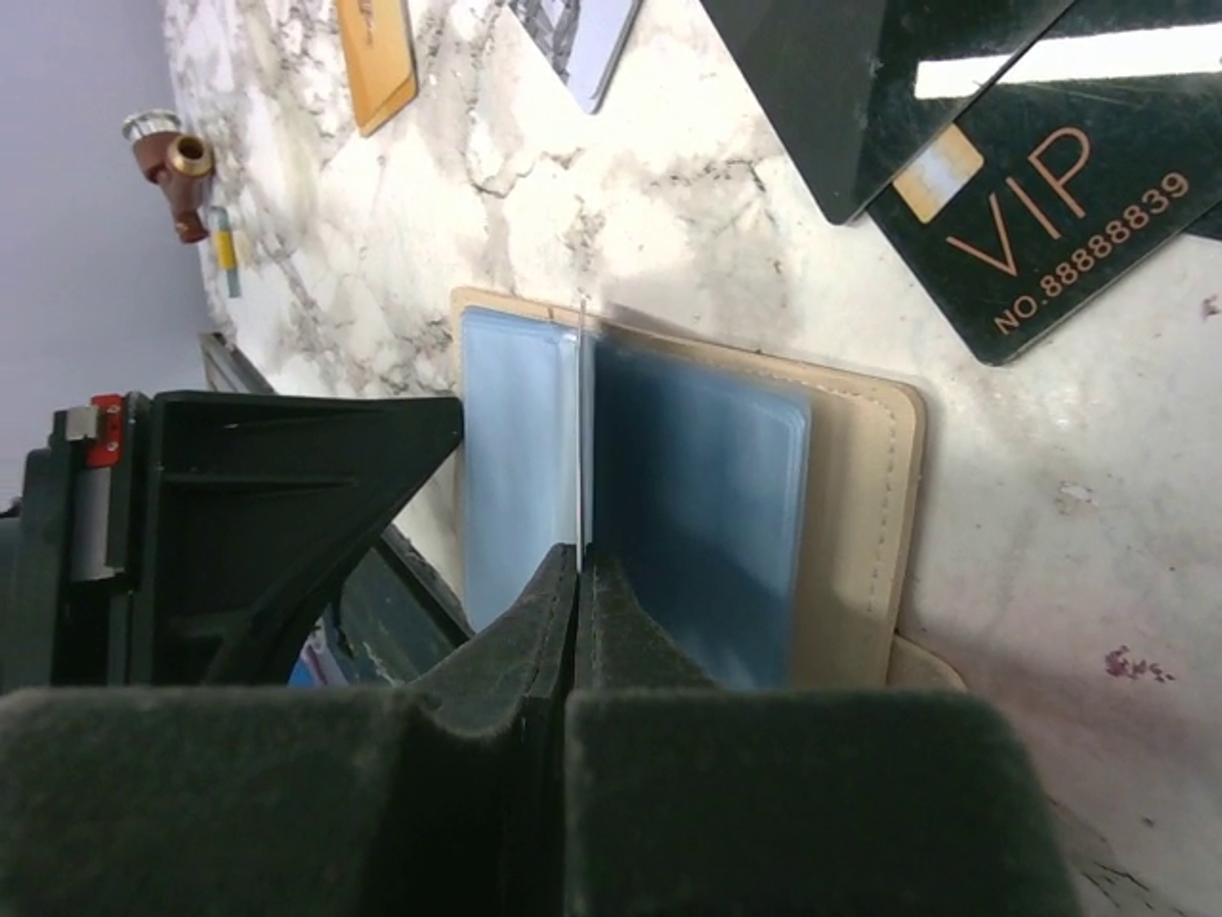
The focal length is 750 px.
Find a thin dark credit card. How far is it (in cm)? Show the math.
Position in the image: (1083, 161)
Edges: (1014, 66), (1152, 249)
Span in pixels = √((1152 - 1014)² + (249 - 66)²) = 229 px
Real span ≈ 2.7 cm
Depth = focal length × real span / span in pixels = 750 × 2.7 / 229 = 8.8 cm
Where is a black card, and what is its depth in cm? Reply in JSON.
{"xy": [829, 67], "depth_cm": 10.9}
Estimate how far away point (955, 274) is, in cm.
10.0
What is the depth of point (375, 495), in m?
0.21
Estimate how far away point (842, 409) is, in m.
0.12
